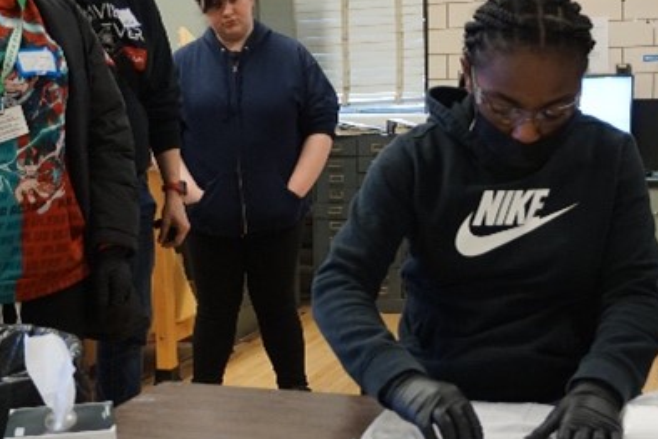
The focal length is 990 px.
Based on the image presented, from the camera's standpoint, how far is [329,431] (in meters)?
1.23

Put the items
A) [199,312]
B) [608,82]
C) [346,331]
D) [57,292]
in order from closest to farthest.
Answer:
1. [346,331]
2. [57,292]
3. [199,312]
4. [608,82]

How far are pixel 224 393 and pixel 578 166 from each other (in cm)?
63

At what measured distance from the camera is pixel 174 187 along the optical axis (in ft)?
8.25

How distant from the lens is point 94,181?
1836mm

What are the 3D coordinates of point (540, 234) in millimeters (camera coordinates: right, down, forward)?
(315, 22, 1470)

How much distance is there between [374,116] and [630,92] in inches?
58.9

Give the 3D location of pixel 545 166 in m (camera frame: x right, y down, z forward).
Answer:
(0.33, -0.08, 1.49)

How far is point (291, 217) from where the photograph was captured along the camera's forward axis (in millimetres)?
2956

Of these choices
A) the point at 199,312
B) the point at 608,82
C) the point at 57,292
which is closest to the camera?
the point at 57,292

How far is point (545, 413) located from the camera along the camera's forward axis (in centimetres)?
127

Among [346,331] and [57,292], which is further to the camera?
[57,292]

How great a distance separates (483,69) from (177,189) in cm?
126

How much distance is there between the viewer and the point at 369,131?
5.05 metres

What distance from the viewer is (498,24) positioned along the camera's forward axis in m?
1.41

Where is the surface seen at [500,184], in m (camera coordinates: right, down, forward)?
(0.26, -0.05, 1.49)

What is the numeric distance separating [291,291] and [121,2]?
1045 millimetres

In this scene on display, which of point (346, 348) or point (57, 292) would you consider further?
point (57, 292)

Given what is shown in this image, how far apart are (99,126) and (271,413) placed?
0.78 meters

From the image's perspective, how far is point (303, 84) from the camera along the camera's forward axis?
305cm

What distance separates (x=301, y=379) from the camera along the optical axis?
2.98 metres

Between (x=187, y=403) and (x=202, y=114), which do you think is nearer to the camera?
(x=187, y=403)

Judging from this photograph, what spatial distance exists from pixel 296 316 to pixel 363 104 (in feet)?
9.17
